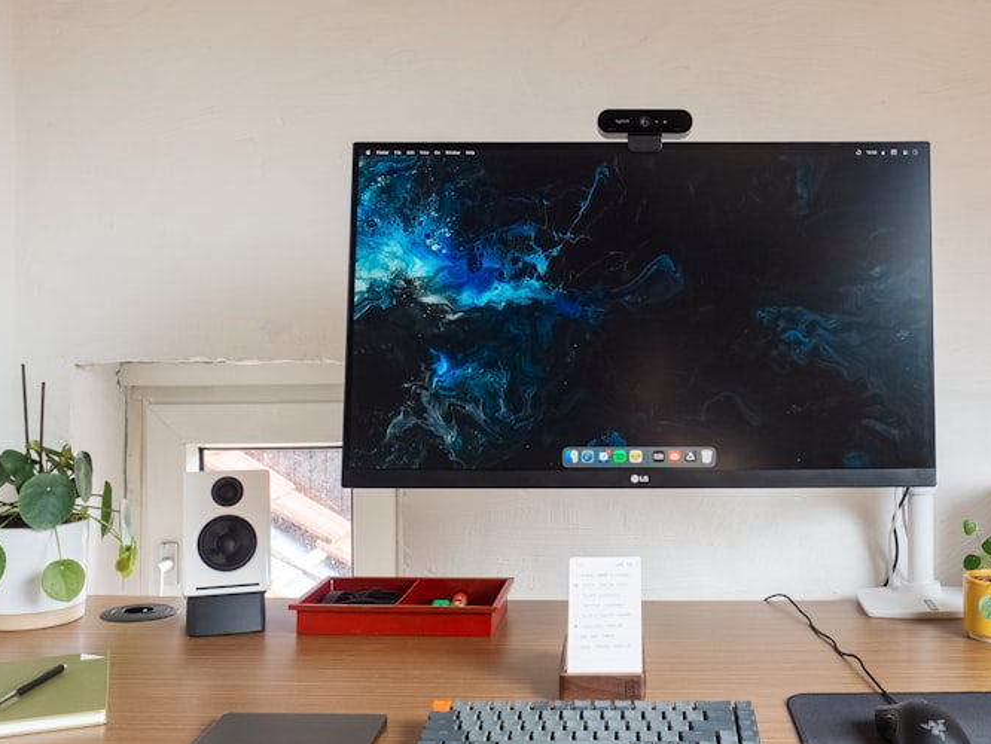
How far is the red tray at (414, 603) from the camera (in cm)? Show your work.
Opposite edges: (289, 607), (506, 607)
Actual size: about 26.9 cm
Size in the image = 506 - 289 = 217 px
Focal length: about 970 px
Distance from the camera = focal length * actual size / size in the image = 970 * 26.9 / 217 = 120.2 cm
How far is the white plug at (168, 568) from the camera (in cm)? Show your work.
Opposite edges: (167, 540), (165, 596)
Actual size: about 9.0 cm
Size in the image = sqrt((167 - 165)^2 + (596 - 540)^2) = 56 px
Distance from the camera = focal length * actual size / size in the image = 970 * 9.0 / 56 = 155.9 cm
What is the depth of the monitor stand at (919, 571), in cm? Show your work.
Opposite edges: (913, 488), (913, 619)
Actual size: about 18.5 cm
Size in the image = 619 - 488 = 131 px
Distance from the camera = focal length * actual size / size in the image = 970 * 18.5 / 131 = 137.0 cm
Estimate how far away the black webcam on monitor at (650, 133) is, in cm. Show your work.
Opposite edges: (597, 127), (692, 127)
Actual size: about 11.3 cm
Size in the image = 692 - 597 = 95 px
Distance from the camera = focal length * actual size / size in the image = 970 * 11.3 / 95 = 115.4 cm
